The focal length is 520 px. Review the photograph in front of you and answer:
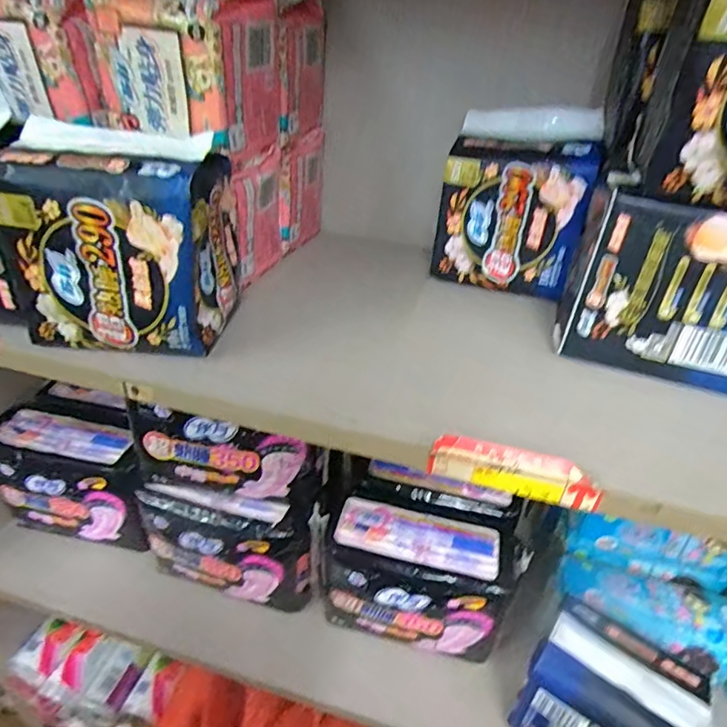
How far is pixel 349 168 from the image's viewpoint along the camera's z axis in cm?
50.3

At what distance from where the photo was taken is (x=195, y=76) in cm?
32.2

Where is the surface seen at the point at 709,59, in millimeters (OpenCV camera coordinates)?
(166, -146, 251)

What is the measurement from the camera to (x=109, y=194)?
27.6 centimetres

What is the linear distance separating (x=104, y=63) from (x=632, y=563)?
596 mm

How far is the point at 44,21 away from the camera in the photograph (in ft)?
1.02

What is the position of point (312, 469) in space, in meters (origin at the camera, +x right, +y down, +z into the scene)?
(-0.046, 0.096, 0.470)

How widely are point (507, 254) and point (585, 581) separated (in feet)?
1.01

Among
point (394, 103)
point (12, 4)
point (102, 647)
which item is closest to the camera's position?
point (12, 4)

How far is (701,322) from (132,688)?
0.70m

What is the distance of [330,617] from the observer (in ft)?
1.67

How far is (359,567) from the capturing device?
0.45 metres

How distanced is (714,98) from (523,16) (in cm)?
27.2

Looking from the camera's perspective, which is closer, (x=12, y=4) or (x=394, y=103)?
(x=12, y=4)

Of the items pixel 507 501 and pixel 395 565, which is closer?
pixel 395 565

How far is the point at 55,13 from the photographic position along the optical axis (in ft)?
1.03

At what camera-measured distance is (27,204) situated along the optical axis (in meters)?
0.27

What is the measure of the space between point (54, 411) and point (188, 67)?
1.376ft

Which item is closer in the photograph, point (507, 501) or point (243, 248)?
point (243, 248)

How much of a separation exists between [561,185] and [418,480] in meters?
0.29

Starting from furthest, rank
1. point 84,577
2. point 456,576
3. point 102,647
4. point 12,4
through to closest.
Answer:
point 102,647 → point 84,577 → point 456,576 → point 12,4

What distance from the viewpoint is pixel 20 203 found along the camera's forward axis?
10.77 inches

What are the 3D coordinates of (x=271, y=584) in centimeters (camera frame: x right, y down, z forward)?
(-8.7, 20.8, 49.3)
